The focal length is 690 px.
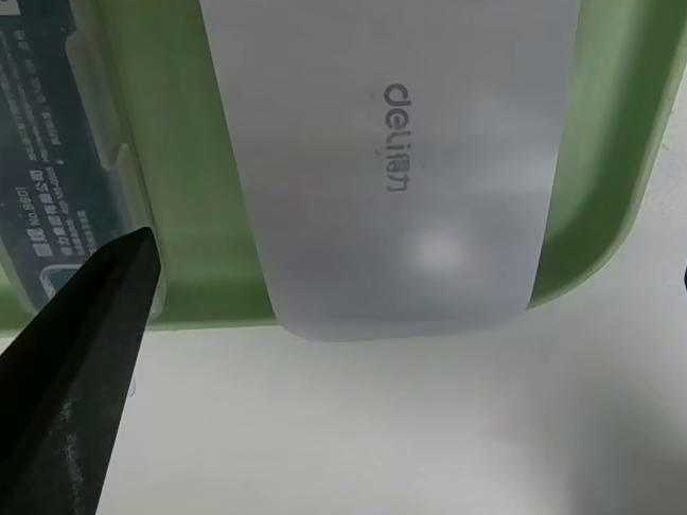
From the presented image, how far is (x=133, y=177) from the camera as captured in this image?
15.7 cm

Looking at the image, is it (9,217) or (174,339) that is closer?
(9,217)

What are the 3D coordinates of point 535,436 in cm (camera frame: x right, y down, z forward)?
(7.2, 6.6, 25.1)

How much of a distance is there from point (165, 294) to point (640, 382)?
159mm

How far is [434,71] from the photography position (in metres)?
0.124

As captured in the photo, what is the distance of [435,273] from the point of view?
0.510ft

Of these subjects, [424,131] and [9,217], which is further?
[9,217]

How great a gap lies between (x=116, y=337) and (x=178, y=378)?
0.119 metres

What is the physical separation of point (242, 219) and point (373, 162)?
5.4 cm

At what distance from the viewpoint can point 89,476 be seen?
94 mm

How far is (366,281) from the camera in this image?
0.156 meters

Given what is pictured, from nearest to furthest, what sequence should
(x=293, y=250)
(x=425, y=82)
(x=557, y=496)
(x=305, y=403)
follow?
(x=425, y=82), (x=293, y=250), (x=305, y=403), (x=557, y=496)

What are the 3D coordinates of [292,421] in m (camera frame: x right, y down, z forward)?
(-0.018, 0.058, 0.241)

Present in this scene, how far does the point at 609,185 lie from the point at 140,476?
0.649 ft

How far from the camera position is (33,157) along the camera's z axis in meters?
0.147

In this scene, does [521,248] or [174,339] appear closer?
[521,248]

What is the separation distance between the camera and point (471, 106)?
0.421 feet

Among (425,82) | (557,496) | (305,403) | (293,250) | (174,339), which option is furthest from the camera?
(557,496)

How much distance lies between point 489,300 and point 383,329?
0.026 m

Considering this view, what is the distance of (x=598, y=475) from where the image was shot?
27.0cm

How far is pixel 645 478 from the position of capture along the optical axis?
0.272 metres

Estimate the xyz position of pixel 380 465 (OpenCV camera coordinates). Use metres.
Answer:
(0.014, 0.080, 0.262)

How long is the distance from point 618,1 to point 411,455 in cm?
17.3
